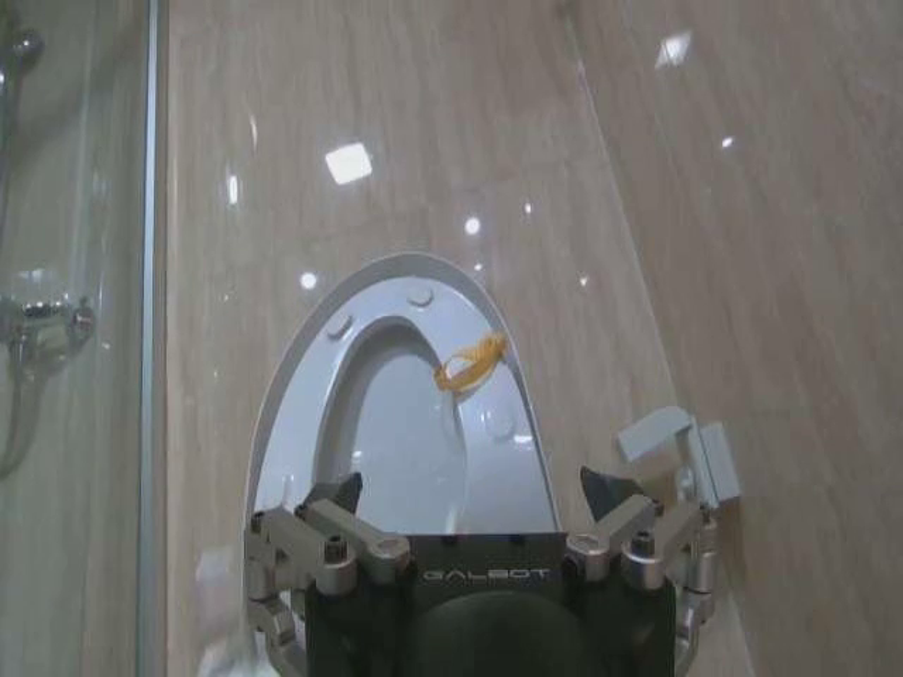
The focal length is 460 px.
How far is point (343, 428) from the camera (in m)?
0.66
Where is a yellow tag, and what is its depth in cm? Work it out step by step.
Pixel: (487, 351)
Opposite edges: (437, 385), (506, 346)
Span in pixels = √((506 - 437)² + (385 - 346)²) = 79 px
True span ≈ 9.4 cm
Depth = focal length · true span / span in pixels = 460 · 9.4 / 79 = 54.7 cm
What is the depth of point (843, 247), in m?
0.35
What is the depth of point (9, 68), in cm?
130.5
